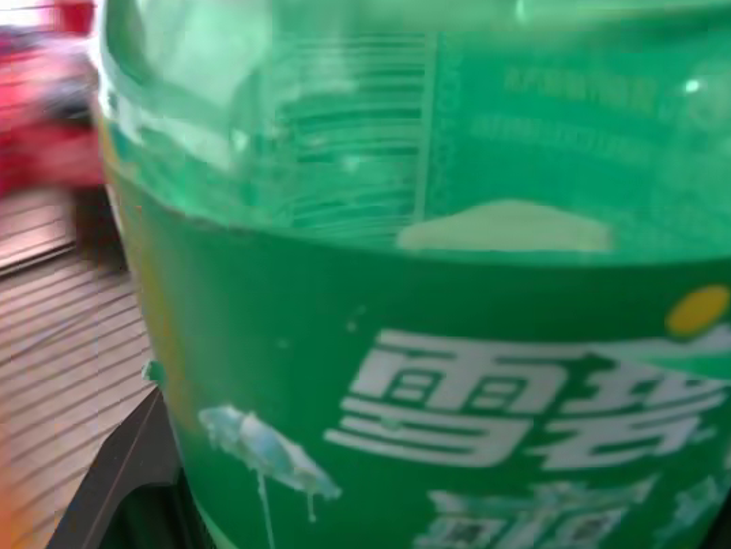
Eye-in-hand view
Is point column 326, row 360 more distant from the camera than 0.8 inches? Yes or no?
yes
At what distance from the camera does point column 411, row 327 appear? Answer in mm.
34 millimeters
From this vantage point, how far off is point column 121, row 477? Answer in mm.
63 millimeters
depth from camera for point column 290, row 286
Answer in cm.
3.5 centimeters
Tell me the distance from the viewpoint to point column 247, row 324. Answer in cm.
3.8 centimeters
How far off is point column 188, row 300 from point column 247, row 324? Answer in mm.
6 millimeters
